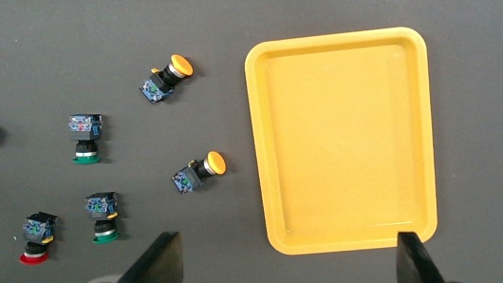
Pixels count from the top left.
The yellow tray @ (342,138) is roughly 27 cm across.
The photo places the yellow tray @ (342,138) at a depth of 58 cm.
